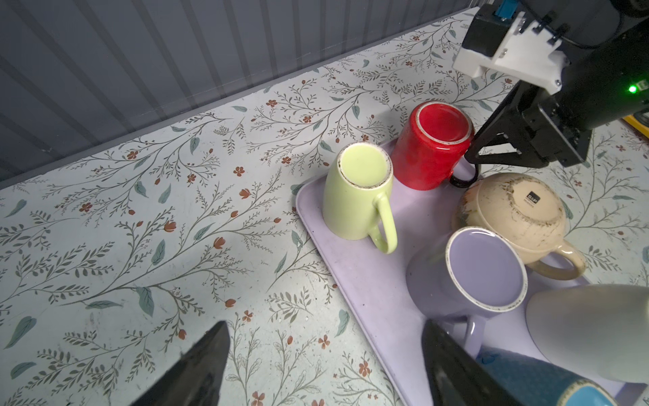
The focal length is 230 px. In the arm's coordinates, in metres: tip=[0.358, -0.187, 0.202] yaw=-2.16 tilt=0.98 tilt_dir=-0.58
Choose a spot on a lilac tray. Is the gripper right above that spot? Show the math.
Lilac tray: at (368, 272)
Where the gripper would land: (324, 339)
Offset right in the image ≈ 0.056 m
Offset up in the image ≈ 0.069 m
Image right, in the arm's axes = (cos(yaw), sin(yaw)) = (cos(-2.16), sin(-2.16)) = (-0.556, -0.831)
Image up, in the arm's axes = (-sin(yaw), cos(yaw)) = (0.831, -0.556)
Move = offset right · image right + offset up · image up = 0.056 · (-0.556, -0.831) + 0.069 · (0.831, -0.556) = (0.026, -0.085) m
New position = tip + move = (0.358, -0.187) + (0.026, -0.085) = (0.384, -0.272) m
Length of the move = √(0.026² + (-0.085)²) = 0.089 m
Lined up (within 0.02 m)? 0.089 ≥ 0.02, so no
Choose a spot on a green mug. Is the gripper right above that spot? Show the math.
Green mug: at (359, 178)
Where the gripper would land: (324, 339)
Offset right in the image ≈ 0.035 m
Offset up in the image ≈ 0.131 m
Image right, in the arm's axes = (cos(yaw), sin(yaw)) = (cos(-2.16), sin(-2.16)) = (-0.556, -0.831)
Image up, in the arm's axes = (-sin(yaw), cos(yaw)) = (0.831, -0.556)
Move = offset right · image right + offset up · image up = 0.035 · (-0.556, -0.831) + 0.131 · (0.831, -0.556) = (0.089, -0.102) m
New position = tip + move = (0.358, -0.187) + (0.089, -0.102) = (0.447, -0.289) m
Length of the move = √(0.089² + (-0.102)²) = 0.135 m
Lined up (within 0.02 m)? 0.135 ≥ 0.02, so no
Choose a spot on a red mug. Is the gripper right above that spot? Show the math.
Red mug: at (438, 133)
Where the gripper would land: (324, 339)
Offset right in the image ≈ 0.144 m
Offset up in the image ≈ 0.209 m
Image right, in the arm's axes = (cos(yaw), sin(yaw)) = (cos(-2.16), sin(-2.16)) = (-0.556, -0.831)
Image up, in the arm's axes = (-sin(yaw), cos(yaw)) = (0.831, -0.556)
Move = offset right · image right + offset up · image up = 0.144 · (-0.556, -0.831) + 0.209 · (0.831, -0.556) = (0.094, -0.236) m
New position = tip + move = (0.358, -0.187) + (0.094, -0.236) = (0.452, -0.423) m
Length of the move = √(0.094² + (-0.236)²) = 0.254 m
Lined up (within 0.02 m)? 0.254 ≥ 0.02, so no
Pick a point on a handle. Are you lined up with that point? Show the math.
Handle: at (566, 250)
Where the gripper would land: (324, 339)
Offset right in the image ≈ 0.243 m
Offset up in the image ≈ 0.071 m
Image right, in the arm's axes = (cos(yaw), sin(yaw)) = (cos(-2.16), sin(-2.16)) = (-0.556, -0.831)
Image up, in the arm's axes = (-sin(yaw), cos(yaw)) = (0.831, -0.556)
Move = offset right · image right + offset up · image up = 0.243 · (-0.556, -0.831) + 0.071 · (0.831, -0.556) = (-0.076, -0.241) m
New position = tip + move = (0.358, -0.187) + (-0.076, -0.241) = (0.282, -0.428) m
Length of the move = √((-0.076)² + (-0.241)²) = 0.253 m
Lined up (within 0.02 m)? 0.253 ≥ 0.02, so no
